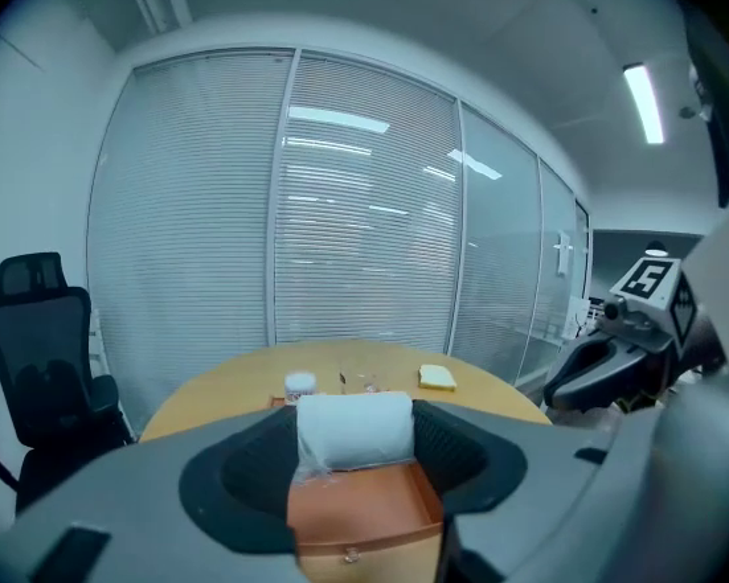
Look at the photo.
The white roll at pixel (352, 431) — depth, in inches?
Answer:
3.2 in
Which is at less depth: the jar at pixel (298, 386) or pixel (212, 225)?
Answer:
the jar at pixel (298, 386)
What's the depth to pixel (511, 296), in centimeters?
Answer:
141.9 cm
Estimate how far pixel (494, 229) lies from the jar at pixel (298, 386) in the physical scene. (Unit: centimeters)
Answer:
154.2 cm
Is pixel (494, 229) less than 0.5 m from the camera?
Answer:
no
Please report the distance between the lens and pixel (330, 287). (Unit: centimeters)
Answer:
96.8 cm
